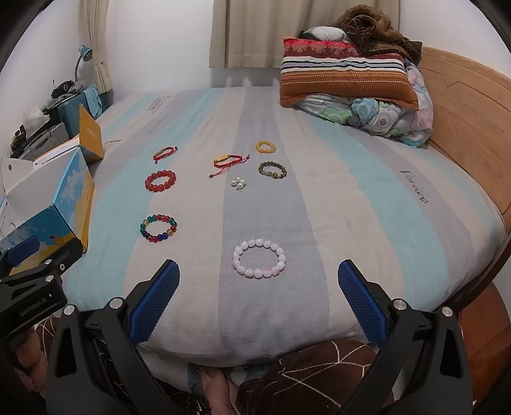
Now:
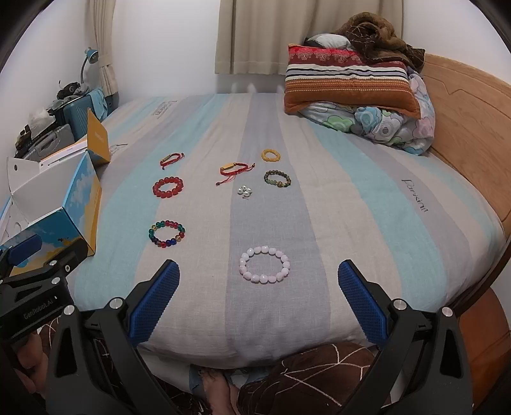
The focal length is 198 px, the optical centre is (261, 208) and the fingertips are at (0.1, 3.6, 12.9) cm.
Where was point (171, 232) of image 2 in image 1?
[163, 226]
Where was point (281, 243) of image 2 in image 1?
[277, 235]
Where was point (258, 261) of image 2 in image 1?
[253, 255]
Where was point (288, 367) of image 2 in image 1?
[287, 365]
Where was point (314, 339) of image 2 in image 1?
[313, 336]
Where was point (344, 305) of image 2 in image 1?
[344, 301]
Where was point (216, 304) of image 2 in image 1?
[208, 299]
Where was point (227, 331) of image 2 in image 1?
[221, 328]
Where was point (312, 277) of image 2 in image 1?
[310, 270]
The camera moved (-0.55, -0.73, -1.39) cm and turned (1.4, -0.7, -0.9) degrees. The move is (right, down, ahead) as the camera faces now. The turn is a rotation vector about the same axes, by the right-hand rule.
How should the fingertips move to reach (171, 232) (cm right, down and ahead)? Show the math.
In image 1: (163, 226)
Lens distortion: small
Corrected for the turn = (163, 226) rotated by (-1.4, 0.7, 0.9) degrees = (165, 229)
Shift in x = 165 − 171 = -6 px, too small to triangulate
Estimated depth ≈ 32.0 cm
Right of the camera ≈ -15.8 cm
Down from the camera ≈ 4.3 cm
Offset = (right, down, depth) − fingertips = (-15.8, 4.3, 32.0) − (0.1, 3.6, 12.9) = (-15.9, 0.7, 19.1) cm
Would closing now pinch that exact spot? no
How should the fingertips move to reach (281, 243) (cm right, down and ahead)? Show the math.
In image 1: (277, 235)
Lens distortion: small
Corrected for the turn = (277, 235) rotated by (-1.4, 0.7, 0.9) degrees = (279, 240)
Shift in y = 240 − 243 = -3 px, too small to triangulate
Estimated depth ≈ 31.9 cm
Right of the camera ≈ 3.3 cm
Down from the camera ≈ 5.8 cm
Offset = (right, down, depth) − fingertips = (3.3, 5.8, 31.9) − (0.1, 3.6, 12.9) = (3.2, 2.2, 19.0) cm
Would closing now pinch that exact spot? no
